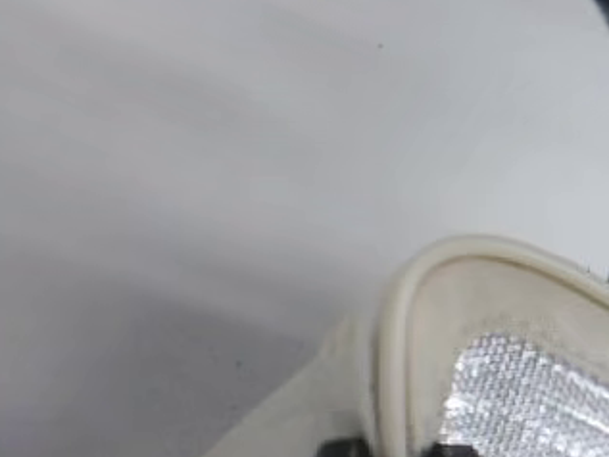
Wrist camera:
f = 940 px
the depth at the point at <406, 208>? 32.2cm
Can you tell how far the point at <285, 129> is from the camera? 32.2cm
How far off is the point at <506, 116> from whoever took this picture? 35.9cm
Distance of the point at <316, 235> from the lens? 30.5cm
Guess how far the point at <154, 271> is from the lens. 28.2cm
Work out how far the point at <200, 160> is from the camera's viewpoint. 30.6cm
